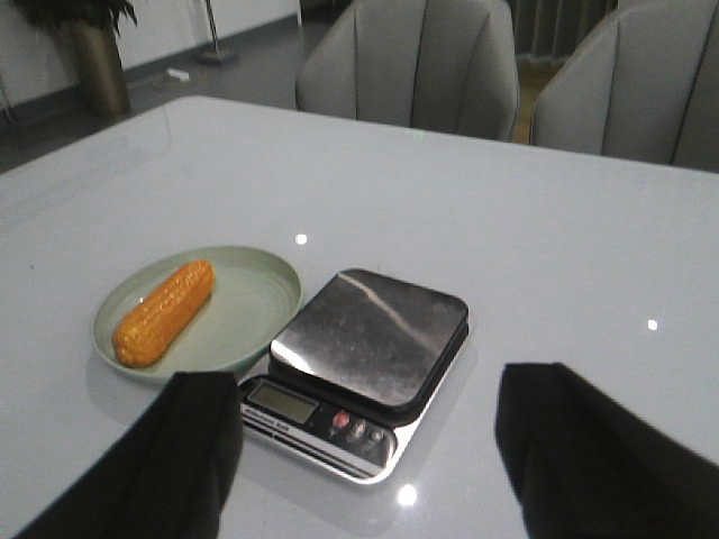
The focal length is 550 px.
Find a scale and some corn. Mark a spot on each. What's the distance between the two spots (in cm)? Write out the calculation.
Scale: pixel (361, 362), depth ≈ 44.0 cm
Corn: pixel (151, 326), depth ≈ 48.5 cm
Offset in the image plane ≈ 18.5 cm
Depth offset = 48.5 - 44.0 = 4.5 cm
Total distance = √(offset in the image plane² + depth offset²) = √(18.5² + 4.5²) = 19.0 cm
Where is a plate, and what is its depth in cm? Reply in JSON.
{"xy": [255, 298], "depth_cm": 56.7}
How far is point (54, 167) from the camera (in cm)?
89.9
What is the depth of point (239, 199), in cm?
77.5
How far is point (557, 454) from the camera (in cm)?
8.4
